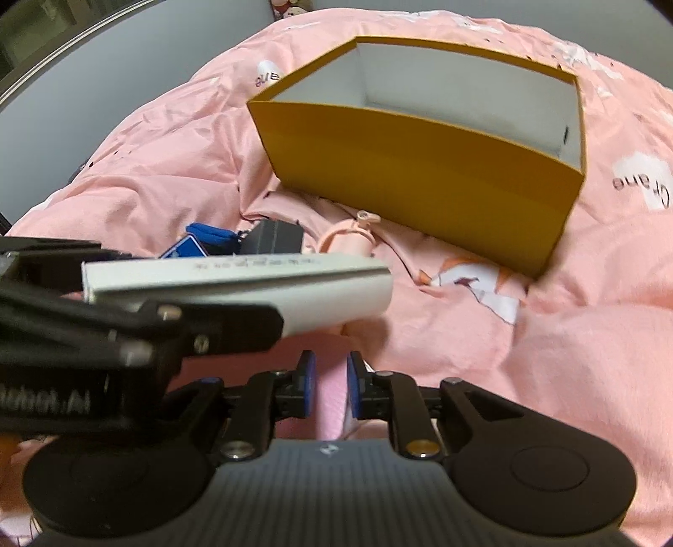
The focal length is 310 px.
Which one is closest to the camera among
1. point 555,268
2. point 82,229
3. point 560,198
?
point 560,198

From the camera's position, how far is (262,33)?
0.738 meters

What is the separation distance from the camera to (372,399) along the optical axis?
93 millimetres

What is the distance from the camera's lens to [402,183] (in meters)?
0.244

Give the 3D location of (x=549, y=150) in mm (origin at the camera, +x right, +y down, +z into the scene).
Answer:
(273, -167, 301)

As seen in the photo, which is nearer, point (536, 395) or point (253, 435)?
point (253, 435)

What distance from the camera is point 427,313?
0.209m

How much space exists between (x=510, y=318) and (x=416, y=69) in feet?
1.096

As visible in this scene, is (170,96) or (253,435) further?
(170,96)

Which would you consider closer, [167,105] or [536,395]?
[536,395]

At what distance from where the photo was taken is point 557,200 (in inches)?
6.36

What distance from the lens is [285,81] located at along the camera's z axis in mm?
287

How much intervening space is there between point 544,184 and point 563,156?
17.3cm

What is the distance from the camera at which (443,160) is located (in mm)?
201

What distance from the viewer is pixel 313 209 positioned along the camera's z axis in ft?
1.035

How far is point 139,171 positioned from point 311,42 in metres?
0.370

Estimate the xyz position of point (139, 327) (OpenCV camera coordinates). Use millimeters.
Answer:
(-46, 11, 64)

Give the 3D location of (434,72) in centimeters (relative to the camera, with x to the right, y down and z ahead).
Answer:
(13.1, -26.8, 32.1)

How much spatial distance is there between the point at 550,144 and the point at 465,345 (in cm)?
30.6

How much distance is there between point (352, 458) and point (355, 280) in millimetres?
97

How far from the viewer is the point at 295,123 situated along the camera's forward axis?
25.7cm

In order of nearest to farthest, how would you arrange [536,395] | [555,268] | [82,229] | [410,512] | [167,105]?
[410,512] < [536,395] < [555,268] < [82,229] < [167,105]

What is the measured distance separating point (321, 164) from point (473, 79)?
228 millimetres
